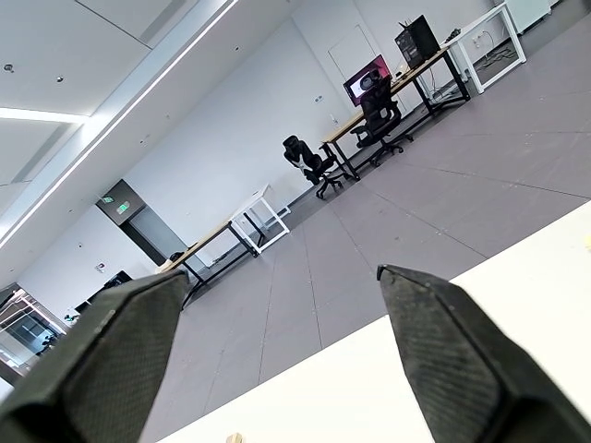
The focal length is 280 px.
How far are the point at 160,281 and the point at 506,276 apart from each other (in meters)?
0.401

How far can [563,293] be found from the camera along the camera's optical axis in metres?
0.284

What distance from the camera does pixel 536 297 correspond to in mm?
299

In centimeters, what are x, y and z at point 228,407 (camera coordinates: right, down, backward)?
(-10.8, 28.1, -49.2)

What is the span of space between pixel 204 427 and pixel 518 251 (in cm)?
55.8

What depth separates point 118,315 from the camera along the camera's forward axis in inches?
2.50

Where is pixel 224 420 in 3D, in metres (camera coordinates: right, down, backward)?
(-0.109, 0.290, -0.470)

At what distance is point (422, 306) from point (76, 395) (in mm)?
81

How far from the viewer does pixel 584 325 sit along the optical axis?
25.1 centimetres

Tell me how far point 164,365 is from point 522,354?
87 millimetres

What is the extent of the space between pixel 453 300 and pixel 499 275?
36.3 centimetres

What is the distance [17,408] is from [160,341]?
0.106 ft

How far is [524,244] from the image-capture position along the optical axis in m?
0.367

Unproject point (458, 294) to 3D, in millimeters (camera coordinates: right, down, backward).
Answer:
(41, 12, -68)

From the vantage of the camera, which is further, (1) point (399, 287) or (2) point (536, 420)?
(1) point (399, 287)

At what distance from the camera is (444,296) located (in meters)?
0.068

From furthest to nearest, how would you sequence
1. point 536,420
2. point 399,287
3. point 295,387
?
1. point 295,387
2. point 399,287
3. point 536,420

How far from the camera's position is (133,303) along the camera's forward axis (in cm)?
6.8

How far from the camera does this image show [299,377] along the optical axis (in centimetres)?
43.1

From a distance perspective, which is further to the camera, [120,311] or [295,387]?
[295,387]

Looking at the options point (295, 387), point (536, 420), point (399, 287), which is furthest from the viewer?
point (295, 387)

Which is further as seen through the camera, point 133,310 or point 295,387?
point 295,387

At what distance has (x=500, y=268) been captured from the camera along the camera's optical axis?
1.177ft
